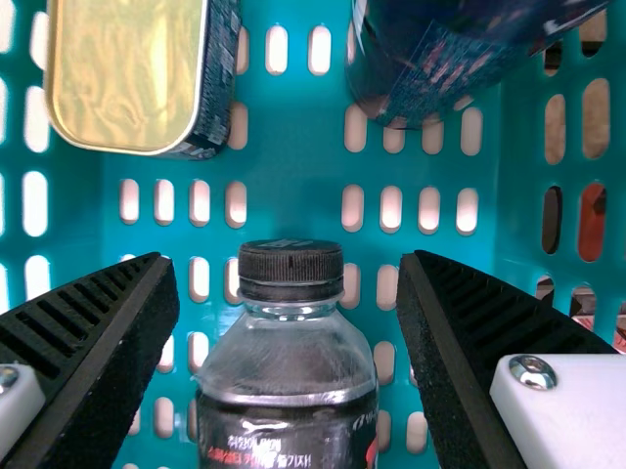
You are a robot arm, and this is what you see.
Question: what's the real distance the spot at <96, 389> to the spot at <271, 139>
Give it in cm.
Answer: My estimate is 13.7 centimeters.

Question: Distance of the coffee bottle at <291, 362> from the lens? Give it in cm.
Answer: 12.4 centimeters, roughly.

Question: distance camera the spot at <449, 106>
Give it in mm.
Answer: Approximately 134 millimeters.

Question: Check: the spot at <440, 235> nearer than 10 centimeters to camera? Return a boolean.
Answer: False

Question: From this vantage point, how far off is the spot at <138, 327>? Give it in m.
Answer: 0.091 meters from the camera.

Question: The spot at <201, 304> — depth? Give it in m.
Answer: That's 0.191 meters.

